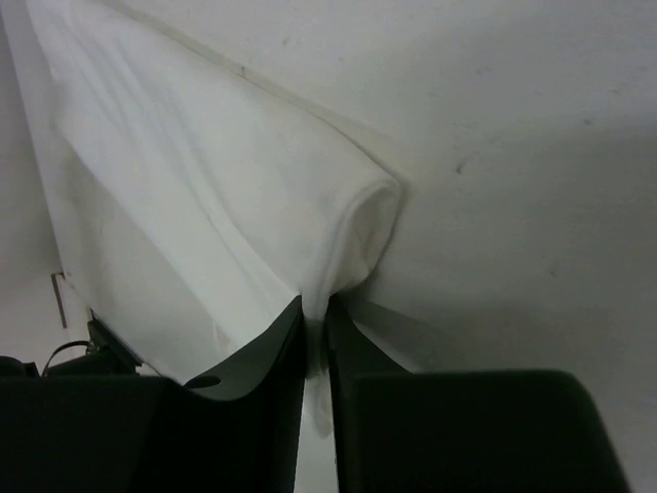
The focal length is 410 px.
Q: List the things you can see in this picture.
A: White cloth, black gripper fingers, pale surface, dark cable or strap at the left edge
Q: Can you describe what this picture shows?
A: A black two-fingered gripper is pinching a piece of white fabric above a pale, lightly marked surface in dim light.
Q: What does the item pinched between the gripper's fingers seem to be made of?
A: It seems to be made of soft, thin cloth.
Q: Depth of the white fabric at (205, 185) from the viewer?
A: 19.2 cm.
